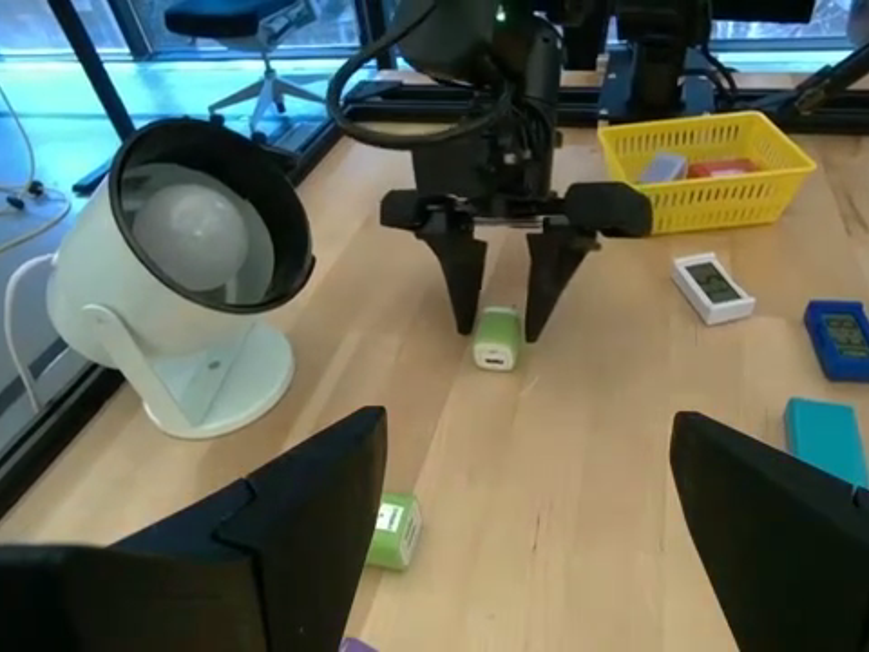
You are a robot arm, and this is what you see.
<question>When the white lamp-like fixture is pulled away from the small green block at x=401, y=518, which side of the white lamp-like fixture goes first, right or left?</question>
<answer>left</answer>
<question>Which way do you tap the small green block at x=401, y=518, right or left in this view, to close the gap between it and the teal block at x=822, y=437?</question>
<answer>right</answer>
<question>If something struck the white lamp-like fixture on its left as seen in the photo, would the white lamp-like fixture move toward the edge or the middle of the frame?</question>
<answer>the middle</answer>
